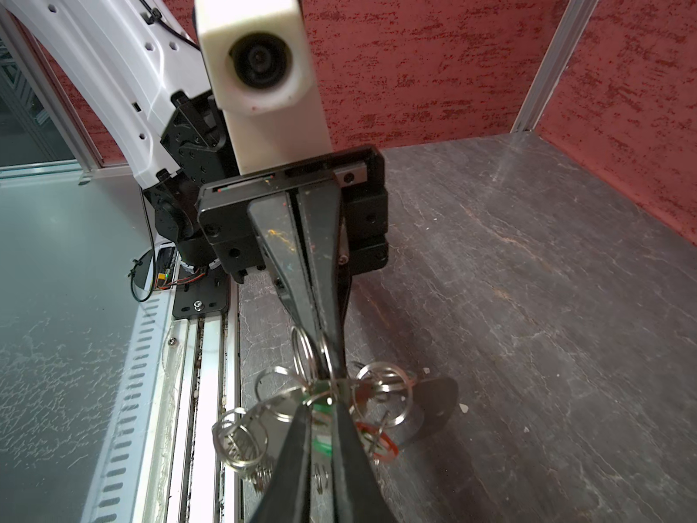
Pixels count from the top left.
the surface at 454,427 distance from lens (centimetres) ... 31.9
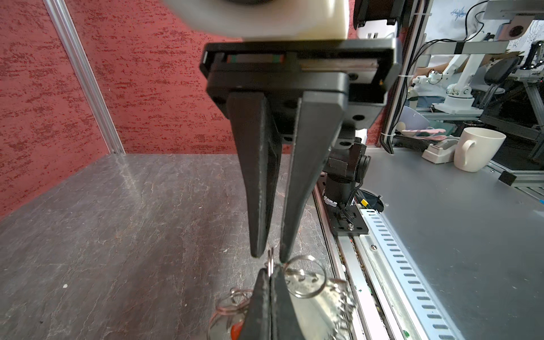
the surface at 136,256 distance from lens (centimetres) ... 34.1
